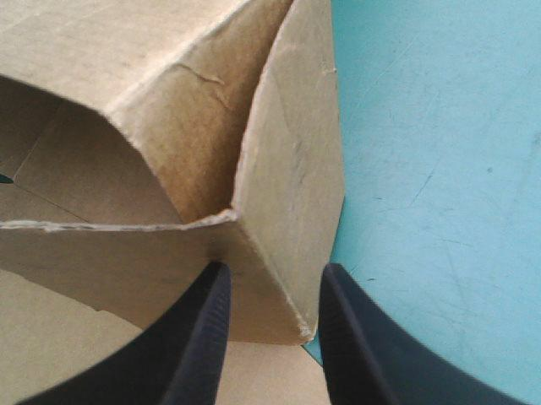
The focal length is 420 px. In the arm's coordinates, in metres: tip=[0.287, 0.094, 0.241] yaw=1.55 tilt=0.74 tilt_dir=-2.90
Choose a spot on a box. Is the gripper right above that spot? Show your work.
Box: pixel (168, 100)
Going straight down, the gripper lands at: (293, 301)
Gap right in the picture ≈ -0.020 m
Gap up in the picture ≈ 0.044 m
Picture right, in the arm's axes = (cos(yaw), sin(yaw)) = (cos(1.55), sin(1.55)) = (0.021, 1.000)
Picture up, in the arm's axes = (-sin(yaw), cos(yaw)) = (-1.000, 0.021)
Move = gap right · picture right + gap up · picture up = -0.020 · (0.021, 1.000) + 0.044 · (-1.000, 0.021) = (-0.044, -0.019) m
Target = tip + move = (0.287, 0.094) + (-0.044, -0.019) = (0.243, 0.075) m
Distance to move = √((-0.044)² + (-0.019)²) = 0.048 m
Lined up (within 0.02 m)? 0.048 ≥ 0.02, so no
